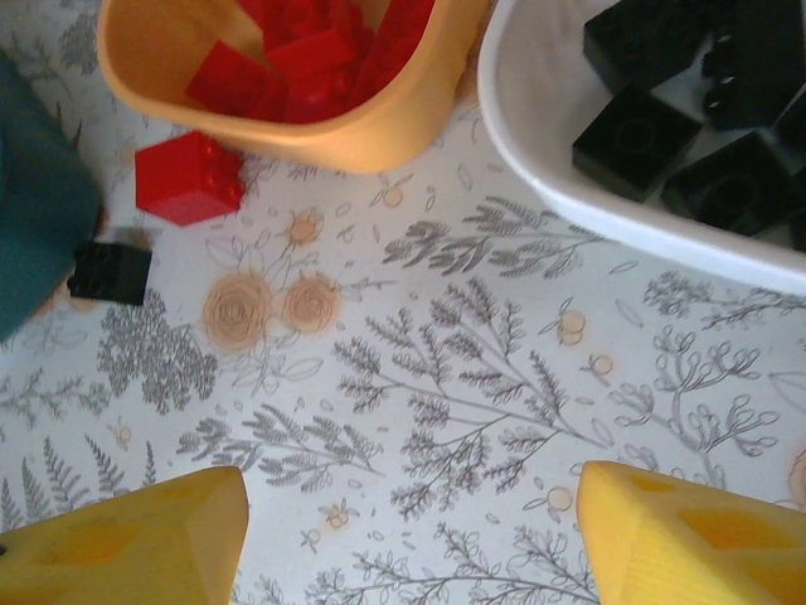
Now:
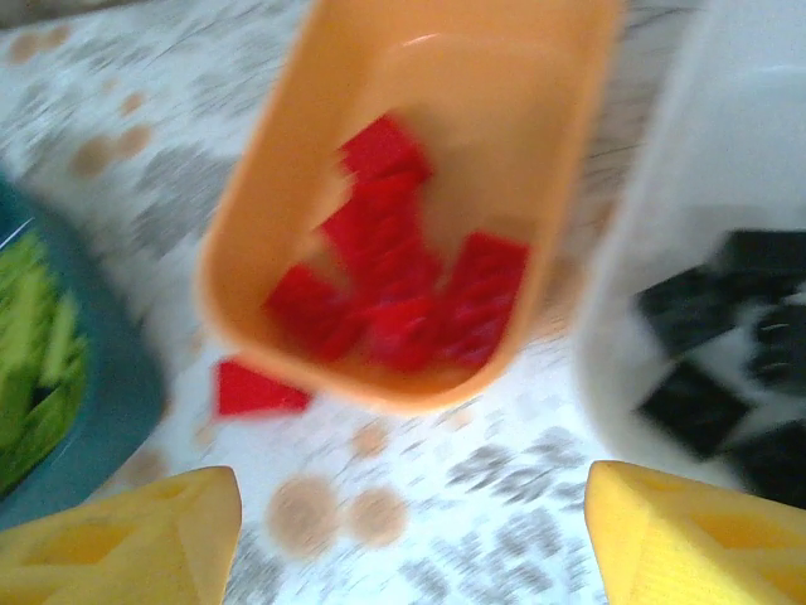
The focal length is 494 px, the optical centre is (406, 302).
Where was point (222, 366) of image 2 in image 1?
[144, 155]
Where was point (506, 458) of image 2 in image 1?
[441, 232]
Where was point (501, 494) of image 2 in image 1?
[436, 267]
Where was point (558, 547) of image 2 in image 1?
[492, 314]
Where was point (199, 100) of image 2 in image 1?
out of view
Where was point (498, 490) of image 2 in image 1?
[433, 263]
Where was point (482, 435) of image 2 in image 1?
[418, 211]
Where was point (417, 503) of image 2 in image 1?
[350, 286]
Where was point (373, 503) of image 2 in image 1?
[306, 291]
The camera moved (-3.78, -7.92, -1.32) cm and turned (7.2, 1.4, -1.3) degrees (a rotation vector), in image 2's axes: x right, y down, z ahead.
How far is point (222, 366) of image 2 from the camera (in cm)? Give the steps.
Same point in image 1: (144, 155)
Lens distortion: small
Without the rotation = (144, 155) rotated by (-7.2, -1.4, 1.3) degrees = (139, 213)
Shift in y = 213 - 366 = -153 px
Pixels from centre = 213 - 302 = -89 px
Depth = (focal length · move down - pixels from centre · move ahead) / shift = (494 · (-7.92) - (-89) · (-1.32)) / (-153) = (-3912.48 - 117.48) / (-153) = -4029.96 / (-153) = 26.3 cm
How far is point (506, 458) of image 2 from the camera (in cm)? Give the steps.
Same point in image 1: (441, 232)
Lens distortion: small
Without the rotation = (441, 232) rotated by (-7.2, -1.4, 1.3) degrees = (429, 295)
Shift in y = 295 - 458 = -163 px
Pixels from centre = 295 - 302 = -7 px
Depth = (focal length · move down - pixels from centre · move ahead) / shift = (494 · (-7.92) - (-7) · (-1.32)) / (-163) = (-3912.48 - 9.24) / (-163) = -3921.72 / (-163) = 24.1 cm
